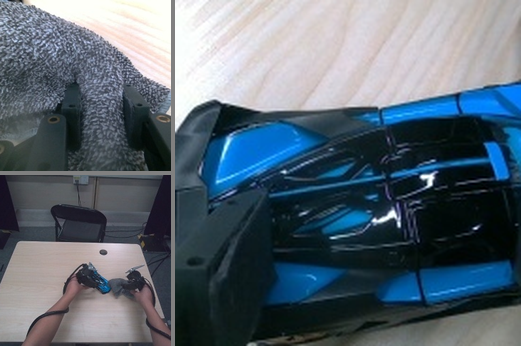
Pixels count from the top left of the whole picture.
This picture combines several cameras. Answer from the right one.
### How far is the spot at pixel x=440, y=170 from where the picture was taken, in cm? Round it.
11 cm

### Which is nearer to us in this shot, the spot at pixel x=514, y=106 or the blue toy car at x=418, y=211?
the blue toy car at x=418, y=211

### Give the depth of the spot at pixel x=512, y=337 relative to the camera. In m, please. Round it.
0.12 m

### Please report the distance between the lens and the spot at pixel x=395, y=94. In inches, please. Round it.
6 in

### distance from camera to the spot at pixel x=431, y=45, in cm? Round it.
17 cm

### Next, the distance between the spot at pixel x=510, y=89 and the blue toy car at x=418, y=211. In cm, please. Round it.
6 cm

